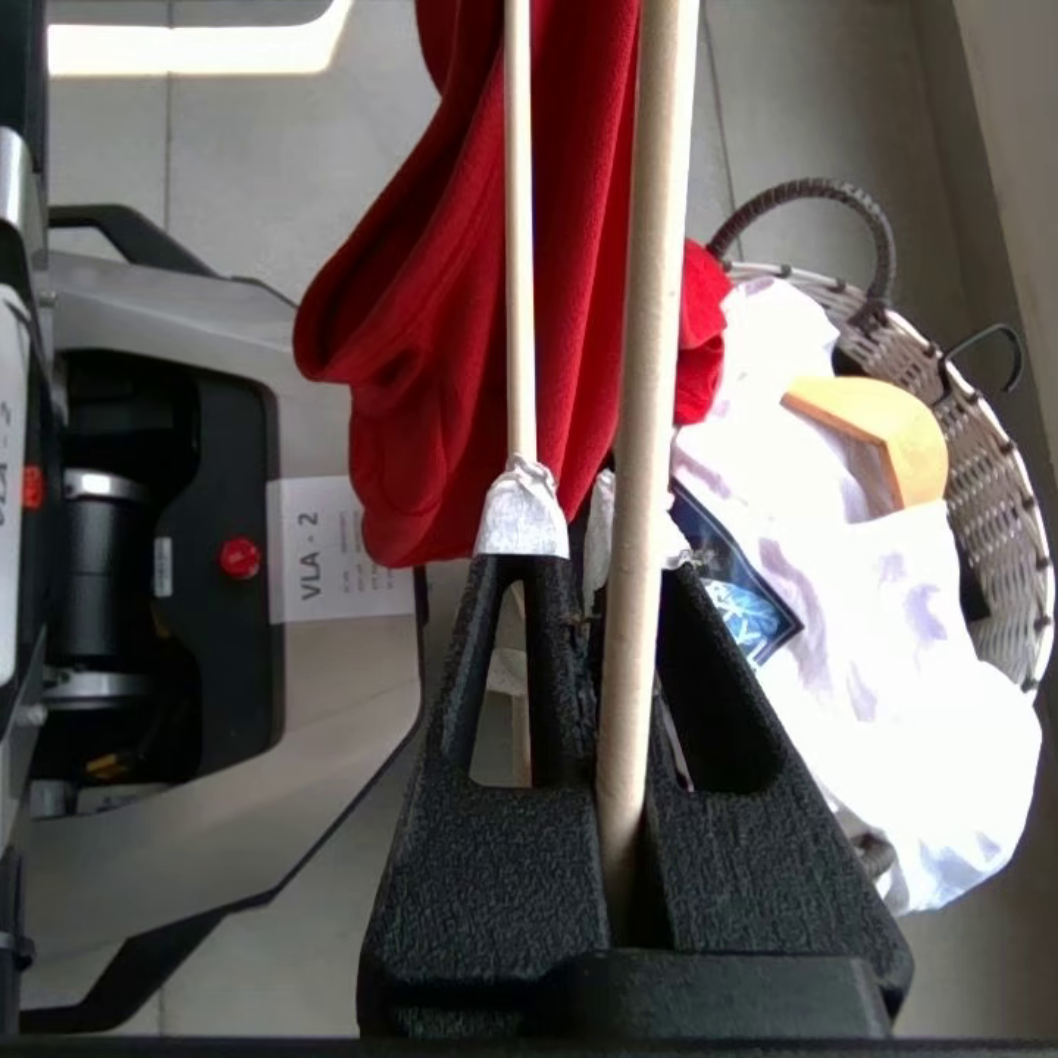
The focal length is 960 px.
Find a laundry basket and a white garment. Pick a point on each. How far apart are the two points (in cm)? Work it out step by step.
Laundry basket: pixel (995, 516), depth ≈ 64.1 cm
White garment: pixel (910, 725), depth ≈ 55.5 cm
Gap in the image plane ≈ 15.5 cm
Depth gap = 64.1 - 55.5 = 8.6 cm
Distance = √(gap in the image plane² + depth gap²) = √(15.5² + 8.6²) = 17.7 cm
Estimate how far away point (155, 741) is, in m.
0.73
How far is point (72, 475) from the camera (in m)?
0.71
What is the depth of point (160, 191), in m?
1.00
